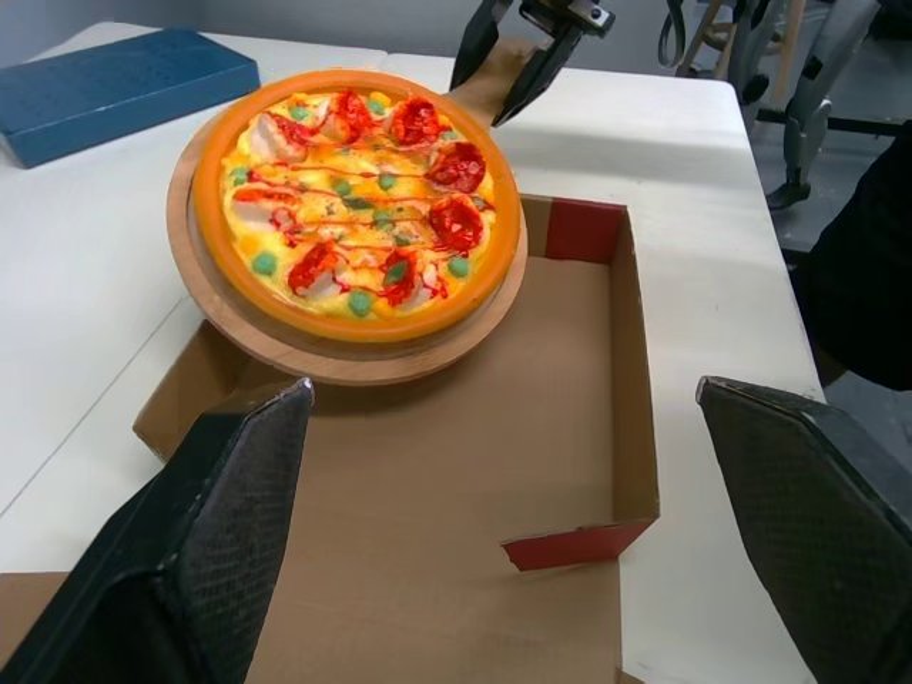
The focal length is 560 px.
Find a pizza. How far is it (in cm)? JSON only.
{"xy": [359, 203], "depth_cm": 28.6}
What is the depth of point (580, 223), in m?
0.351
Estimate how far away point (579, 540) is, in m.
0.210
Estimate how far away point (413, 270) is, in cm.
26.5
